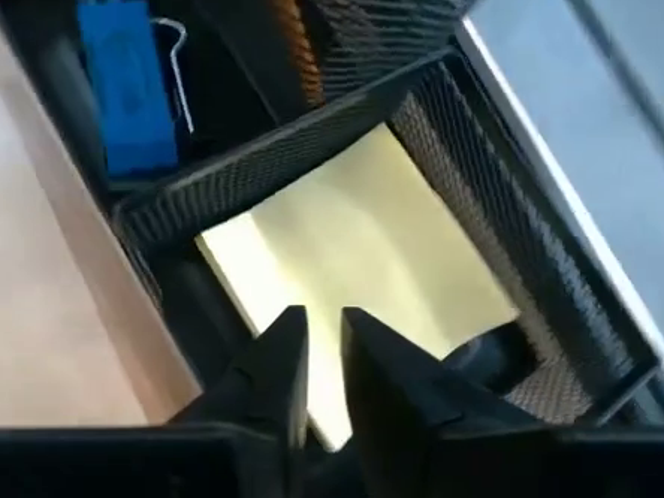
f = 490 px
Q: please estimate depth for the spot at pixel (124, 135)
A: Its depth is about 149 mm.
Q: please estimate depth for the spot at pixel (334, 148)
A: Its depth is about 172 mm.
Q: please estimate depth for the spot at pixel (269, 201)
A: Its depth is about 166 mm.
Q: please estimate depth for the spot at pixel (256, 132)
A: Its depth is about 169 mm.
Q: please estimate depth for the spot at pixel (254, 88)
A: Its depth is about 171 mm.
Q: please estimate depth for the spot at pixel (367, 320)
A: Its depth is about 98 mm.
